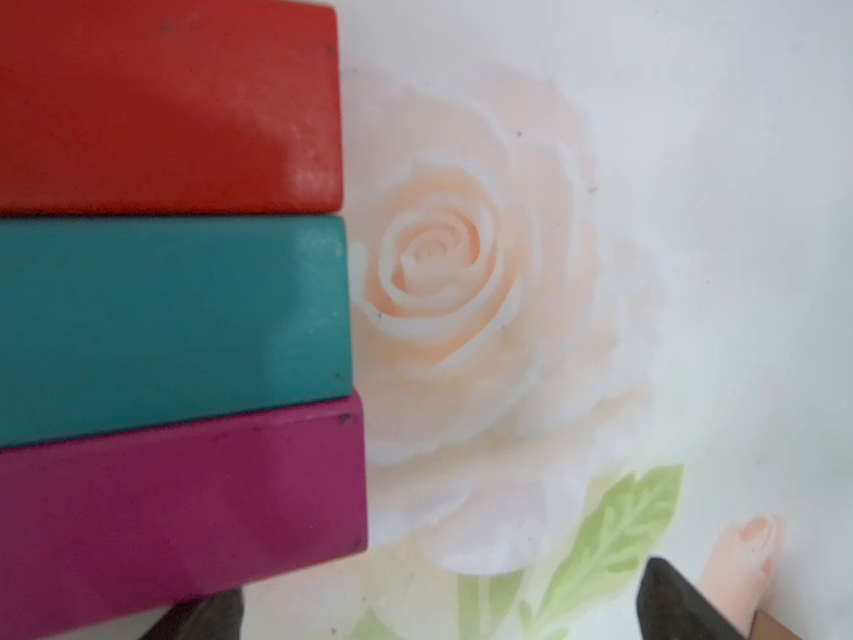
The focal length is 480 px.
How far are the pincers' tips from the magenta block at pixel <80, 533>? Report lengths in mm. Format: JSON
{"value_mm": 63}

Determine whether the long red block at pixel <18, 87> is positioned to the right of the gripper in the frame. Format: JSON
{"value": false}

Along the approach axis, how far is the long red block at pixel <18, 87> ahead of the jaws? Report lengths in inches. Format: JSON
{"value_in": 0.3}

